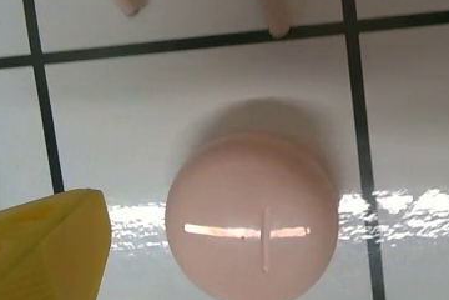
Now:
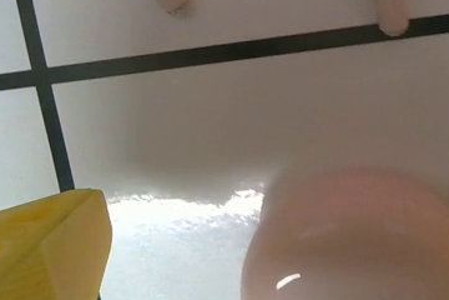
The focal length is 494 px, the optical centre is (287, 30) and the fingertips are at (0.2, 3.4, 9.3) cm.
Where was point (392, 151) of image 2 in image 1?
[279, 120]
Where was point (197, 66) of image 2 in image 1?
[145, 55]
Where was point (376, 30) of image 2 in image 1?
[267, 34]
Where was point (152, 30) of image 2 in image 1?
[115, 29]
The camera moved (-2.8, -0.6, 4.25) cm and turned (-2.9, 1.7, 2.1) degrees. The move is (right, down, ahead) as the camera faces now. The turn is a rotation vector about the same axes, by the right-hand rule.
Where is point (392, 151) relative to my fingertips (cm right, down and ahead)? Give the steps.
Same point in image 1: (279, 120)
Lens distortion: small
Corrected for the turn = (279, 120) rotated by (2.9, -1.7, -2.1) degrees = (267, 95)
Disparity in x = 267 - 392 = -125 px
Pixels from centre = 267 - 287 = -20 px
Depth = (focal length × move right - pixels from centre × move ahead) / disparity = (494 × (-2.8) - (-20) × 4.25) / (-125) = (-1383.2 - (-85)) / (-125) = -1298.2 / (-125) = 10.4 cm
Right of the camera = (x - centre x) × depth / focal length = (392 - 287) × 10.4 / 494 = 2.2 cm
Down from the camera = (y - centre y) × depth / focal length = (151 - 30) × 10.4 / 494 = 2.5 cm
Offset = (right, down, depth) - fingertips = (2.2, 2.5, 10.4) - (0.2, 3.4, 9.3) = (2.0, -0.9, 1.1) cm
Between the fingers? maybe
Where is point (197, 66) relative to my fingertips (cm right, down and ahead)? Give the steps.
Same point in image 1: (145, 55)
Lens distortion: small
Corrected for the turn = (145, 55) rotated by (2.9, -1.7, -2.1) degrees = (130, 36)
Disparity in x = 130 - 197 = -67 px
Pixels from centre = 130 - 287 = -157 px
Depth = (focal length × move right - pixels from centre × move ahead) / disparity = (494 × (-2.8) - (-157) × 4.25) / (-67) = (-1383.2 - (-667.25)) / (-67) = -715.95 / (-67) = 10.7 cm
Right of the camera = (x - centre x) × depth / focal length = (197 - 287) × 10.7 / 494 = -1.9 cm
Down from the camera = (y - centre y) × depth / focal length = (66 - 30) × 10.7 / 494 = 0.8 cm
Offset = (right, down, depth) - fingertips = (-1.9, 0.8, 10.7) - (0.2, 3.4, 9.3) = (-2.1, -2.6, 1.4) cm
Between the fingers? no
